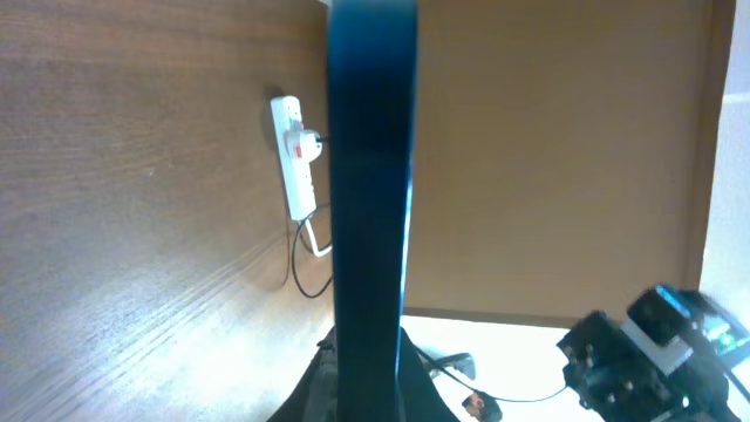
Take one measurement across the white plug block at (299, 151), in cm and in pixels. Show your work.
Real span ≈ 19.7 cm
Edges: (290, 96), (310, 212)
Span in the image = √((310 - 290)² + (212 - 96)²) = 118 px
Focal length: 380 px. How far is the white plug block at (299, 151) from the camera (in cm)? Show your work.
Depth = focal length · real span / span in the image = 380 · 19.7 / 118 = 63.4 cm
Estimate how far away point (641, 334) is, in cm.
35.8
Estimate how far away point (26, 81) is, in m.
0.280
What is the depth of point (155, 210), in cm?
38.6
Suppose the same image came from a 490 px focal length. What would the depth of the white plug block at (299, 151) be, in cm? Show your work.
Depth = focal length · real span / span in the image = 490 · 19.7 / 118 = 81.8 cm
